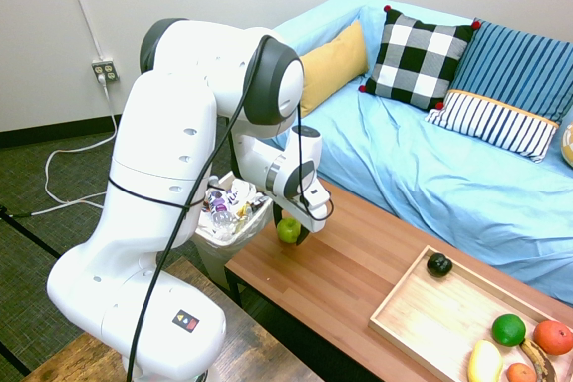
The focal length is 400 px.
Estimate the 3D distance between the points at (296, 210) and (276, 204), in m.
0.09
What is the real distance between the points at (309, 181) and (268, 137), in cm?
21.6
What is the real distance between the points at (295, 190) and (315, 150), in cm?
11.1
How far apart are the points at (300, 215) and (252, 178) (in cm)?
20.2
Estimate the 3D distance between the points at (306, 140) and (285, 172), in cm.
9.3
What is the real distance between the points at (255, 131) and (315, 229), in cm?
37.8
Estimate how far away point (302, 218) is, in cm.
103.0
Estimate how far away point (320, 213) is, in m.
0.99
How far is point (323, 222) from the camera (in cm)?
101.4
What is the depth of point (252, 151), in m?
0.87
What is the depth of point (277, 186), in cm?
86.9
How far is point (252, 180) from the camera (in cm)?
89.6
